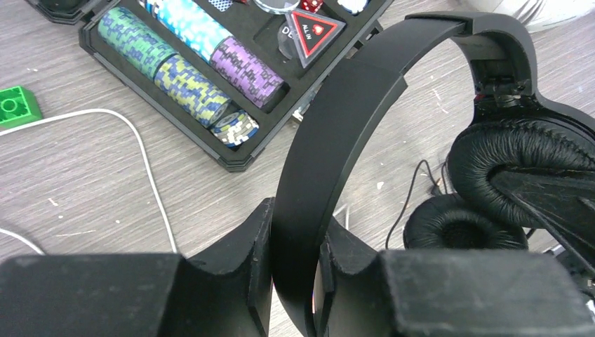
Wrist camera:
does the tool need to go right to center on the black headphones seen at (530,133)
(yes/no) yes
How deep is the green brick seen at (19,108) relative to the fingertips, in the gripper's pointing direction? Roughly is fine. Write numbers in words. one hundred sixty millimetres
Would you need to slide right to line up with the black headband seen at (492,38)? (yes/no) yes
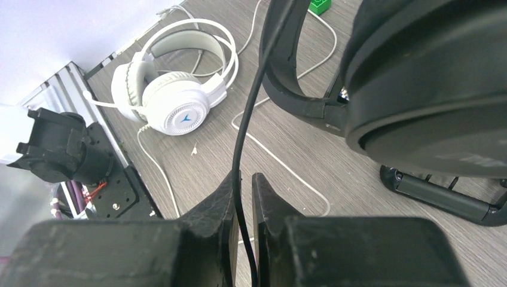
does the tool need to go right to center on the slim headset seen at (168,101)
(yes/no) no
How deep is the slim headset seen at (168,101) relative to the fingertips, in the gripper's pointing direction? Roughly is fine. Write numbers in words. one hundred ninety-seven millimetres
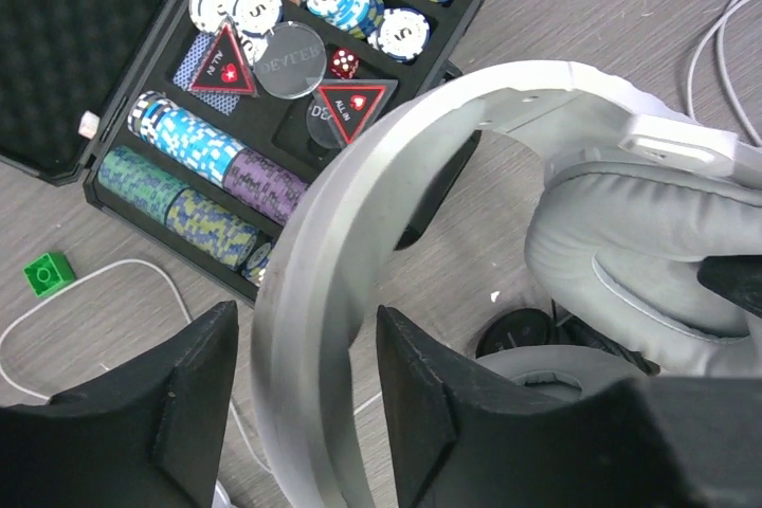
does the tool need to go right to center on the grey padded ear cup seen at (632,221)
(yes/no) yes
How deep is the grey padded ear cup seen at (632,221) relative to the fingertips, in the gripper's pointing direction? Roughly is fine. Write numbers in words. seventeen millimetres
